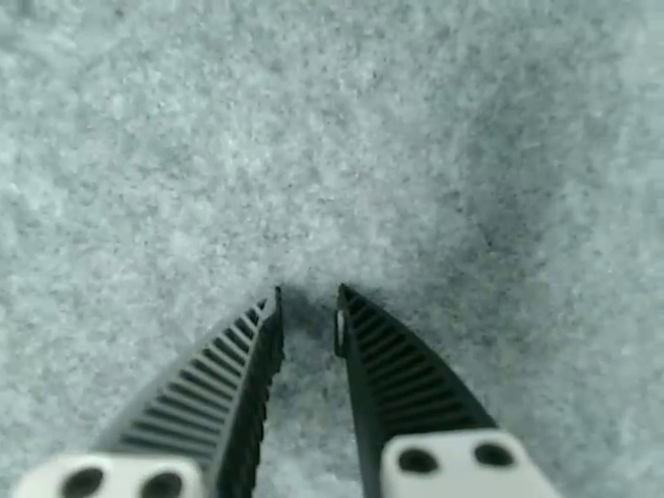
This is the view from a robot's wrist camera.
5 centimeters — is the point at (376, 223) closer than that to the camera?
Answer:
no
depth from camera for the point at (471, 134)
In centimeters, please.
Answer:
Estimated at 11.6 centimeters.
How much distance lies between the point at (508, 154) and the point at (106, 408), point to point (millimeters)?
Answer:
roughly 123 millimeters
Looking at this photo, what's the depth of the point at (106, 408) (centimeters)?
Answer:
Close to 12.6 centimeters.
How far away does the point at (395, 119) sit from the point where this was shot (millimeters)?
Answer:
The point at (395, 119) sits about 114 millimeters away.
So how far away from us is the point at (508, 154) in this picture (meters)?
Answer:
Roughly 0.118 meters.
